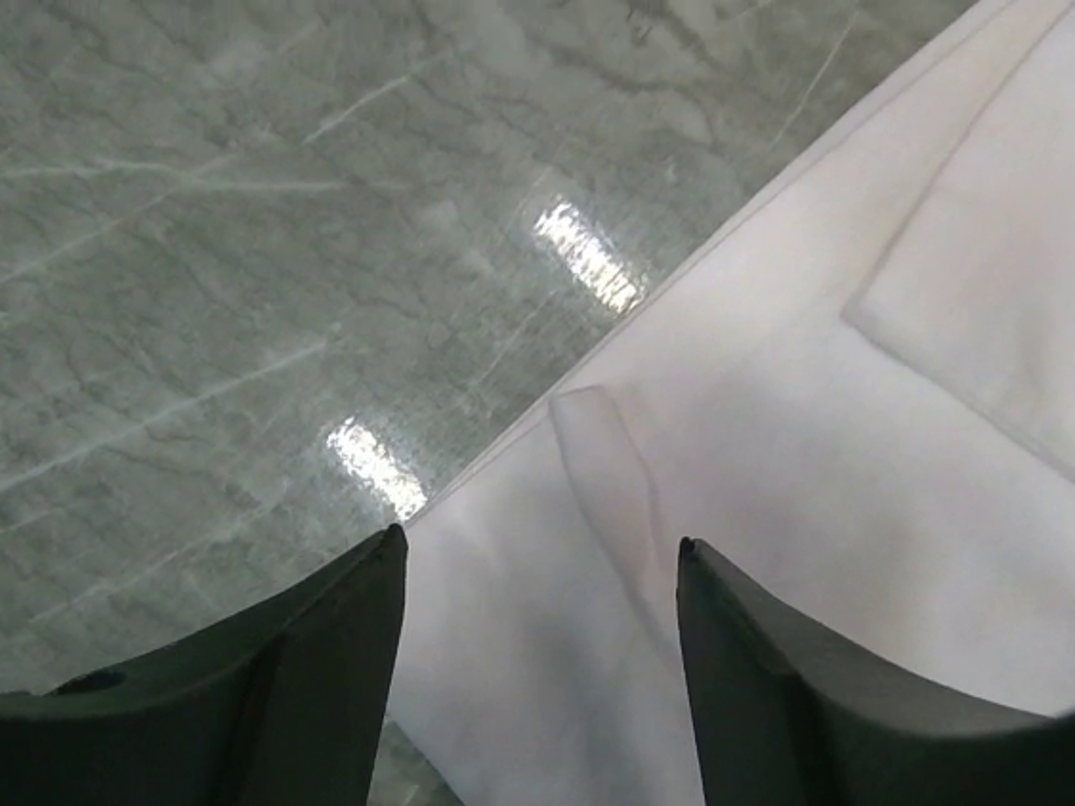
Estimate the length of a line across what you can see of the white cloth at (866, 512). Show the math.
Physical size ≈ 14.0 cm
Edge pixels: (666, 287), (1041, 710)
Size in the image = sqrt((1041 - 666)^2 + (710 - 287)^2) = 565 px
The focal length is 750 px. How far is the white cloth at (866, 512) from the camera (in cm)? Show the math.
Distance from the camera = focal length * physical size / size in the image = 750 * 14.0 / 565 = 18.6 cm
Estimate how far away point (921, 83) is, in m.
0.173
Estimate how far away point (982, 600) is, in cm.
18.2
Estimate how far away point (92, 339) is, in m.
0.200
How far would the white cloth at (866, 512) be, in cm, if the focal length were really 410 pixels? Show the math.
Distance from the camera = focal length * physical size / size in the image = 410 * 14.0 / 565 = 10.2 cm
